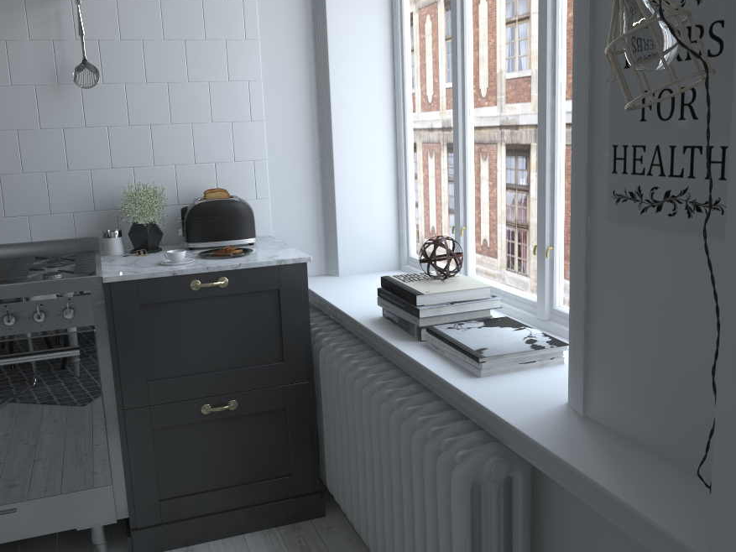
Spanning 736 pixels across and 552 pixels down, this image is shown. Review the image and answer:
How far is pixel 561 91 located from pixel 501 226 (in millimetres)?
562

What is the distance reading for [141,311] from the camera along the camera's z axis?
2.55 metres

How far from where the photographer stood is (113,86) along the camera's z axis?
2.96m

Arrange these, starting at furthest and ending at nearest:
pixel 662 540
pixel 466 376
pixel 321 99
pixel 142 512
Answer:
pixel 321 99, pixel 142 512, pixel 466 376, pixel 662 540

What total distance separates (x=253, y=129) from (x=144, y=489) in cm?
152

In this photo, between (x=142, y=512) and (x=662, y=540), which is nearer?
(x=662, y=540)

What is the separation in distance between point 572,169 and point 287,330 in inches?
55.0

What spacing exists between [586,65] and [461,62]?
1249 millimetres

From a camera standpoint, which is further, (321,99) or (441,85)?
(321,99)

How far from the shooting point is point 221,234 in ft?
9.75

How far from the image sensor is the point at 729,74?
1.20m

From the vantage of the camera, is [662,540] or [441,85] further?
[441,85]

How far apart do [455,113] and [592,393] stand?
144cm

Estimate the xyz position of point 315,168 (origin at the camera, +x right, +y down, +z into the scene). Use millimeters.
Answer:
(-235, -479, 3303)

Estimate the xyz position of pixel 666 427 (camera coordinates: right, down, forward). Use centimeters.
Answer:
(57, 29, 143)

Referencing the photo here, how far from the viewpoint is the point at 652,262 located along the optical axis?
1.42 metres

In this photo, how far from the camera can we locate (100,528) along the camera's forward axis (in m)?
2.66

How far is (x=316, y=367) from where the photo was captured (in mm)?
2847

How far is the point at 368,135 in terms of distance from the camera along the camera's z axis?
3.27 meters

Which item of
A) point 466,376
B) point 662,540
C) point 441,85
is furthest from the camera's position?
point 441,85

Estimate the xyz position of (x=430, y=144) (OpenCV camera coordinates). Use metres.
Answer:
(0.26, -0.54, 3.09)

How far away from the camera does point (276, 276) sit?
2685mm

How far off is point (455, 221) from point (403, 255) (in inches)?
22.3
